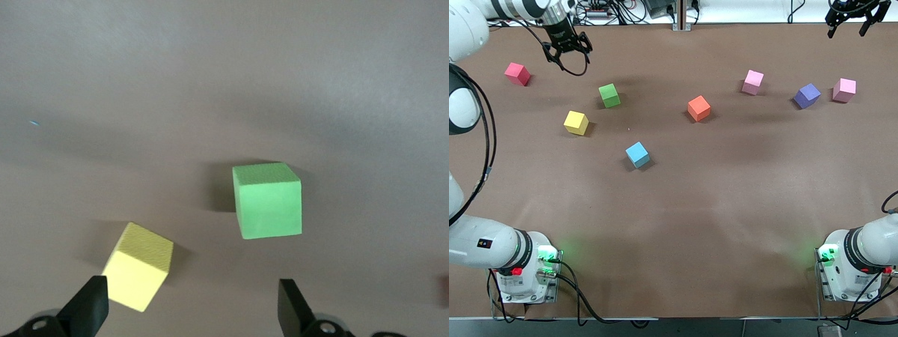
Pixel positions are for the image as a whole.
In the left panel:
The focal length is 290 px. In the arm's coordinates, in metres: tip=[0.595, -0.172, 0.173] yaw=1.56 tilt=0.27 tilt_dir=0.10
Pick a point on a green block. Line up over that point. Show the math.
Green block: at (267, 200)
Spot straight below the gripper: (197, 182)
Error right in the picture ≈ 0.068 m
Error up in the picture ≈ 0.003 m
Picture right, in the arm's axes = (cos(yaw), sin(yaw)) = (cos(1.56), sin(1.56)) = (0.011, 1.000)
Picture up, in the arm's axes = (-sin(yaw), cos(yaw)) = (-1.000, 0.011)
Move = error right × picture right + error up × picture up = 0.068 × (0.011, 1.000) + 0.003 × (-1.000, 0.011) = (-0.002, 0.068) m
New position = tip + move = (0.595, -0.172) + (-0.002, 0.068) = (0.593, -0.104) m
Distance to move = √((-0.002)² + 0.068²) = 0.068 m
Lined up before the move (within 0.02 m)? 0.068 ≥ 0.02, so no
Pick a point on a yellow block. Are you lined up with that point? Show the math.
Yellow block: at (137, 266)
Spot straight below the gripper: (197, 182)
Error right in the picture ≈ -0.064 m
Error up in the picture ≈ -0.071 m
Picture right, in the arm's axes = (cos(yaw), sin(yaw)) = (cos(1.56), sin(1.56)) = (0.011, 1.000)
Picture up, in the arm's axes = (-sin(yaw), cos(yaw)) = (-1.000, 0.011)
Move = error right × picture right + error up × picture up = -0.064 × (0.011, 1.000) + (-0.071) × (-1.000, 0.011) = (0.070, -0.065) m
New position = tip + move = (0.595, -0.172) + (0.070, -0.065) = (0.665, -0.237) m
Distance to move = √(0.070² + (-0.065)²) = 0.096 m
Lined up (within 0.02 m)? 0.096 ≥ 0.02, so no
